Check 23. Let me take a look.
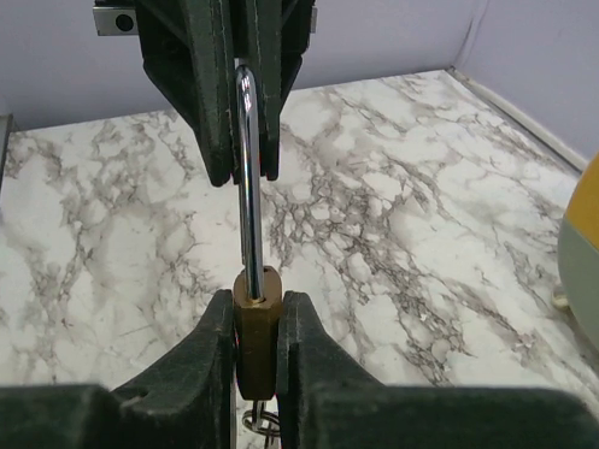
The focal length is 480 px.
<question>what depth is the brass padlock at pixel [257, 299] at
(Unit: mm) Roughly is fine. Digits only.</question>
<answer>114</answer>
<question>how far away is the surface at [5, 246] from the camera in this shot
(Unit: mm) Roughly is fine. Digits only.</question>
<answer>499</answer>
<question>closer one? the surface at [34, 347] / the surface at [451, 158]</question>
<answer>surface at [34, 347]</answer>
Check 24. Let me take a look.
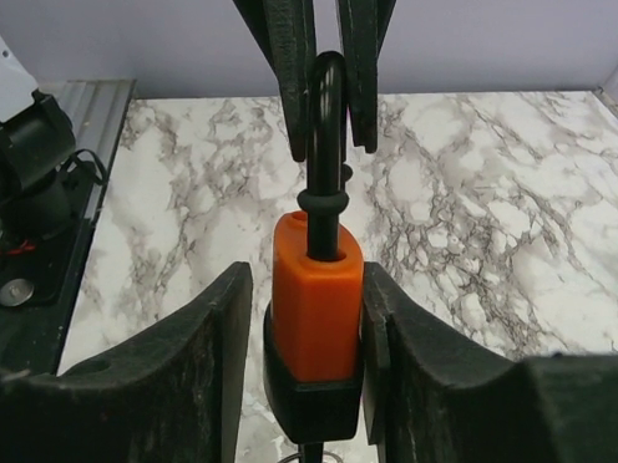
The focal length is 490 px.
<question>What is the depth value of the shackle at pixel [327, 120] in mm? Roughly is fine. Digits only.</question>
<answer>101</answer>
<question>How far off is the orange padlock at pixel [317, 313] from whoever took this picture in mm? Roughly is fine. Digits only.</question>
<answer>103</answer>
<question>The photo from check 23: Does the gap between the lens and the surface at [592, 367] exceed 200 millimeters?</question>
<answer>yes</answer>
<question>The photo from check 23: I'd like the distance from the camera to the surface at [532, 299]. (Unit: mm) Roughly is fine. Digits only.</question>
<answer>470</answer>
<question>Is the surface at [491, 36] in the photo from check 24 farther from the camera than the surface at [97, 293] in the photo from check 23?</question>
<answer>yes</answer>
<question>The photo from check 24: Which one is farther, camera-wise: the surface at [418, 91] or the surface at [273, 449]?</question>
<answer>surface at [418, 91]</answer>
